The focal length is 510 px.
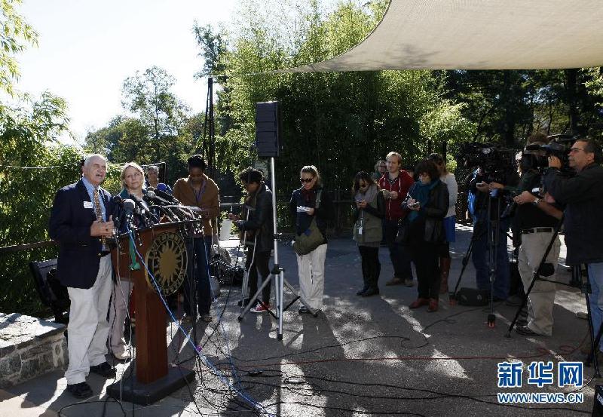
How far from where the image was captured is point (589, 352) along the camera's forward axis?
4.05 meters

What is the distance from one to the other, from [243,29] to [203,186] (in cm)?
868

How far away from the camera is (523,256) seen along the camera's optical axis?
4781 mm

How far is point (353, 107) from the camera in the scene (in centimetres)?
1245

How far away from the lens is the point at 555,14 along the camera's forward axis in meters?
4.62

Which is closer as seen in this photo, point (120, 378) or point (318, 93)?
point (120, 378)

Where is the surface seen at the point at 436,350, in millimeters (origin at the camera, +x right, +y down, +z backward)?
(1160, 1215, -4336)

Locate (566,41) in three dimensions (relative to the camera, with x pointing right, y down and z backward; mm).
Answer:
(2902, -1824, -5539)

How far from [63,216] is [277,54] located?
398 inches

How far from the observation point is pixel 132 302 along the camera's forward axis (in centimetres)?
460

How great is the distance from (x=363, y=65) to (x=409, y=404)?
179 inches

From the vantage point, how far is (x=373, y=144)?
12727 millimetres

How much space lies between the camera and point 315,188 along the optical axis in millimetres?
5578

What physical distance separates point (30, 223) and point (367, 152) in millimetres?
8561

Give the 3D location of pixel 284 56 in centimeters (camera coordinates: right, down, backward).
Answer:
(-43, -382, -1276)

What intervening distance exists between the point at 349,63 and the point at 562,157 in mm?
3097

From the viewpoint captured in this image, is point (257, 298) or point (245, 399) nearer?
point (245, 399)

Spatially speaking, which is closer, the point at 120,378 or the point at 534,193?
the point at 120,378

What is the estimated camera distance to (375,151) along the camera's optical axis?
12781 millimetres

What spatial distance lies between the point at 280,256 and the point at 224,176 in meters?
18.1

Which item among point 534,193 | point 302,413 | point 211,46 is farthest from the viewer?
point 211,46

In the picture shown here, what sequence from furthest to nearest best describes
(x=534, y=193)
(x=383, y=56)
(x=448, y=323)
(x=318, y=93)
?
1. (x=318, y=93)
2. (x=383, y=56)
3. (x=448, y=323)
4. (x=534, y=193)

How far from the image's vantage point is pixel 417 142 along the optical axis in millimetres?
12977
